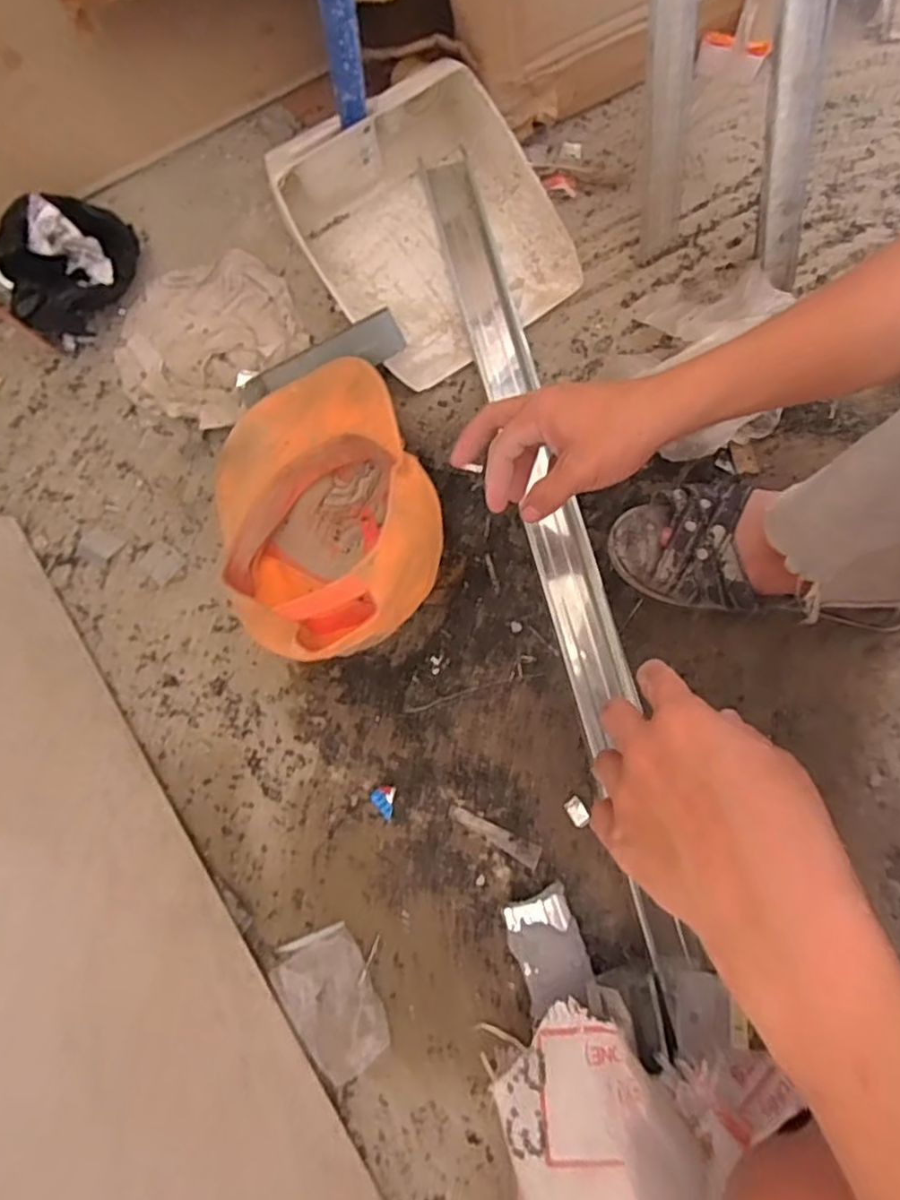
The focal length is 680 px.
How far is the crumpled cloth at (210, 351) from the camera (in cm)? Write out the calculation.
Edges: (271, 269), (140, 410)
True size ≈ 18.0 cm
Size in the image = √((271 - 140)² + (410 - 269)²) = 192 px
Depth = focal length × true size / size in the image = 680 × 18.0 / 192 = 63.8 cm
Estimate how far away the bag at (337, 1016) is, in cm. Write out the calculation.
Edges: (299, 938), (365, 1072)
True size ≈ 11.4 cm
Size in the image = √((365 - 299)² + (1072 - 938)²) = 149 px
Depth = focal length × true size / size in the image = 680 × 11.4 / 149 = 52.0 cm
